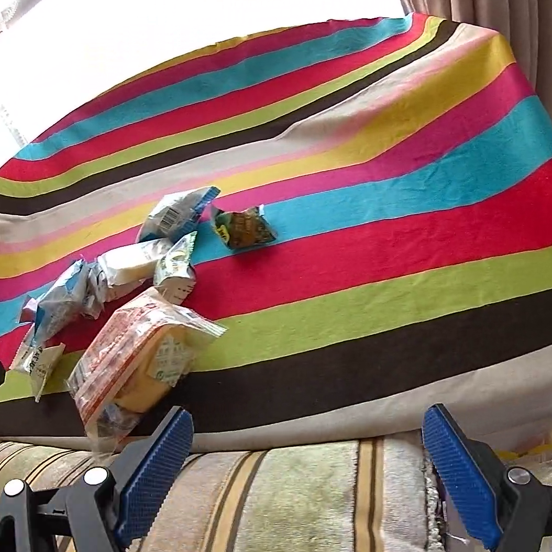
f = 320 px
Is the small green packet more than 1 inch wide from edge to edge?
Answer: yes
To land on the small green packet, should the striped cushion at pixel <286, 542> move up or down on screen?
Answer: up
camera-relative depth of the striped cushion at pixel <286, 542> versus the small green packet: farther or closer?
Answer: closer
